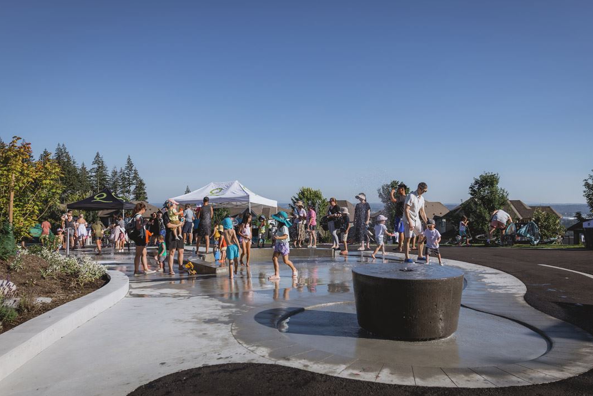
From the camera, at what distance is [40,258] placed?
914 cm

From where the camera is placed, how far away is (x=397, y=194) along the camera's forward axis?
11819 millimetres

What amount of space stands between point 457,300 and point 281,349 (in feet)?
7.35

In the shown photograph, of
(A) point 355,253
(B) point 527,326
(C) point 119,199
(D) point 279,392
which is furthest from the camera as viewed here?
(C) point 119,199

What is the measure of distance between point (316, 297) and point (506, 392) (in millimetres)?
4411

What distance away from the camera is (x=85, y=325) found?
5578mm

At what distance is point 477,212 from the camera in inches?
2037

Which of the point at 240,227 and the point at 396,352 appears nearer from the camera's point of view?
the point at 396,352

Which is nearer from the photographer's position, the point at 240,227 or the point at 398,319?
the point at 398,319

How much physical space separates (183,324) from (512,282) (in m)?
7.12

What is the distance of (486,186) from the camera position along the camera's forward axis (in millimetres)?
51405

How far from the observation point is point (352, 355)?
430cm

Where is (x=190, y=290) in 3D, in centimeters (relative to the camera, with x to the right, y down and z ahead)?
(-216, 188, 832)

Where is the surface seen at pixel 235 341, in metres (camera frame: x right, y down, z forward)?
(-0.70, 1.65, 4.70)

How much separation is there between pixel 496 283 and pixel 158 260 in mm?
8716

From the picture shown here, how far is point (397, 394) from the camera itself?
3.28 m

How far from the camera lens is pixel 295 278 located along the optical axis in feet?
31.9

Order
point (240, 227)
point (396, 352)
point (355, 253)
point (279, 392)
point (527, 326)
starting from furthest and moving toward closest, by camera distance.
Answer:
1. point (355, 253)
2. point (240, 227)
3. point (527, 326)
4. point (396, 352)
5. point (279, 392)

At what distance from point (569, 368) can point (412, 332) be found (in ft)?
5.09

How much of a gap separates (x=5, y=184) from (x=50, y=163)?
1439mm

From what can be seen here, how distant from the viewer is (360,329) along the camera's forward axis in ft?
17.5

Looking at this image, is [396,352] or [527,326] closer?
[396,352]

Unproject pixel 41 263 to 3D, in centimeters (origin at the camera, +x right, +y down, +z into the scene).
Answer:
(-542, 139, 874)
